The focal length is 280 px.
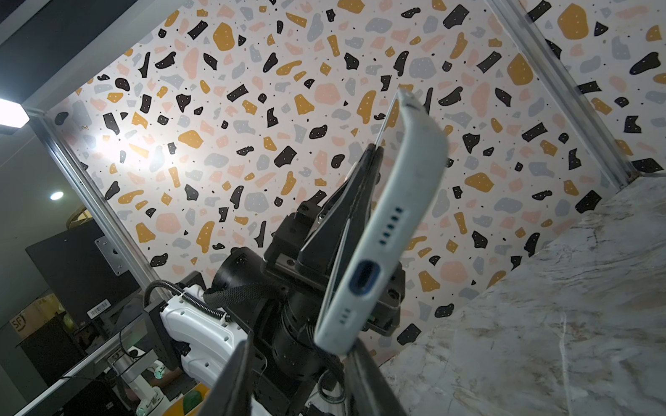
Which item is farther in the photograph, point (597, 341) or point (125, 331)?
point (125, 331)

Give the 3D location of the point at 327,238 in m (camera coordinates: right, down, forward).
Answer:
(-0.005, 0.018, 0.183)

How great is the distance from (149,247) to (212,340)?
472 millimetres

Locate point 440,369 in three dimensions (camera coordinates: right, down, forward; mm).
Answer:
(187, 269, 549)

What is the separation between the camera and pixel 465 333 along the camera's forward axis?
58.4 centimetres

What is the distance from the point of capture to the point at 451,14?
0.68 m

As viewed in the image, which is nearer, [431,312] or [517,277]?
[517,277]

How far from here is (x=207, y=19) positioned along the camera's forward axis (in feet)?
2.17

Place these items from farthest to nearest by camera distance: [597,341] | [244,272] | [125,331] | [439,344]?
[125,331], [439,344], [597,341], [244,272]

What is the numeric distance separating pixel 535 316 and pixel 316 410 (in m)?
0.39

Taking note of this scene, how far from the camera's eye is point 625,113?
0.64 m

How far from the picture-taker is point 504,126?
706 millimetres

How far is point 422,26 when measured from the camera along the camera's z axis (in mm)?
682

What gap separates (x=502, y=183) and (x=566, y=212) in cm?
15.3

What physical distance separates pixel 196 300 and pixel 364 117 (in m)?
0.53

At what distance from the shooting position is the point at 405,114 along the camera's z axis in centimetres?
7.3

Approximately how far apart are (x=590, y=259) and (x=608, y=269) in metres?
0.04

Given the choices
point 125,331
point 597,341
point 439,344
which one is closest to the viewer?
point 597,341

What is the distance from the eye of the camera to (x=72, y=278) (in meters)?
0.66

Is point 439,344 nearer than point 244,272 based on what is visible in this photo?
No

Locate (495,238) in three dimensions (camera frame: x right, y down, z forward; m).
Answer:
(0.375, 0.063, 0.721)

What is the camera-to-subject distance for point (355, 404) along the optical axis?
8.0cm

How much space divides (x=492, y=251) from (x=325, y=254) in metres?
0.66
